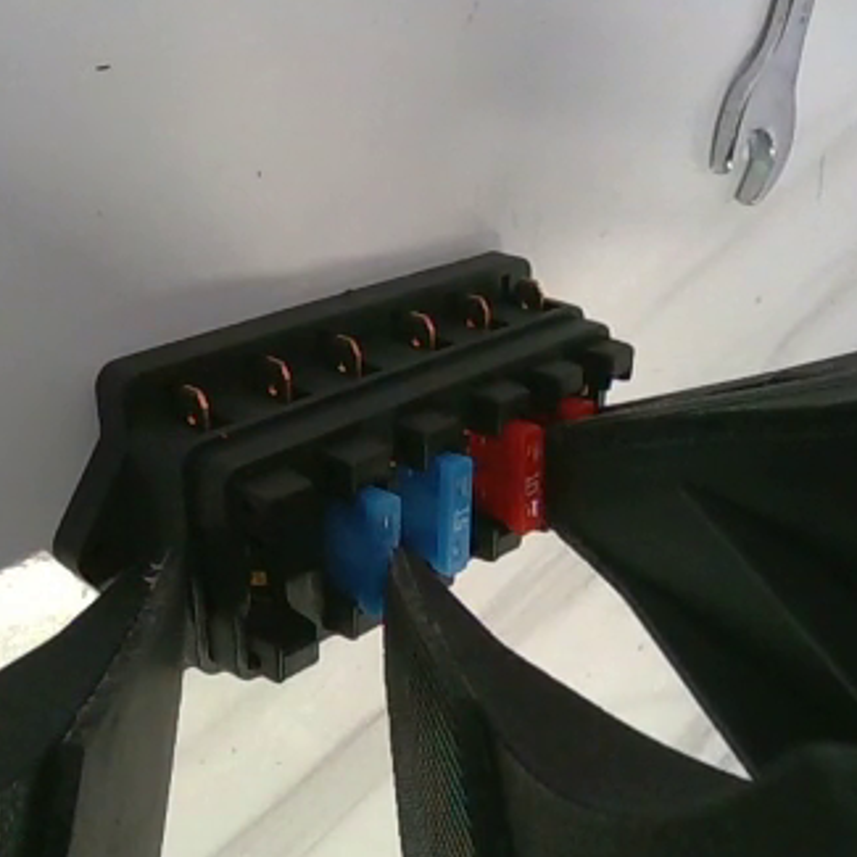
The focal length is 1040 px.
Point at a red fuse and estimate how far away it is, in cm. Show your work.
Location: (507, 460)
Endpoints: (507, 423), (507, 528)
Size in pixels = 528 - 423 = 105 px
Physical size ~ 1.8 cm
Distance from the camera = focal length * physical size / size in pixels = 1040 * 1.8 / 105 = 17.8 cm
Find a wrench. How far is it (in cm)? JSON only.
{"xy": [760, 106], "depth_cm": 25.2}
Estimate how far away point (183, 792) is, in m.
0.190
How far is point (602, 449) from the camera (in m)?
0.161
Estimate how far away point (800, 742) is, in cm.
13.7
